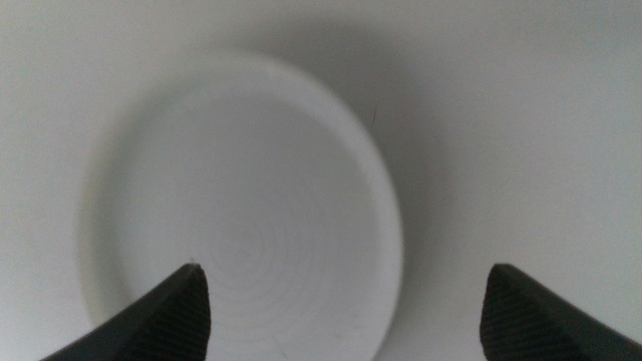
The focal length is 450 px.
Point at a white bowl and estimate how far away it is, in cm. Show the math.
Pixel: (239, 186)
Edges: (84, 207), (396, 207)
Size in the image = 396 - 84 = 312 px
Real size ~ 18.1 cm
Depth = focal length * real size / size in the image = 450 * 18.1 / 312 = 26.1 cm
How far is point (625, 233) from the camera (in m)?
0.206
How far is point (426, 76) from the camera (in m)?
0.239
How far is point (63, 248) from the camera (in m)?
0.297
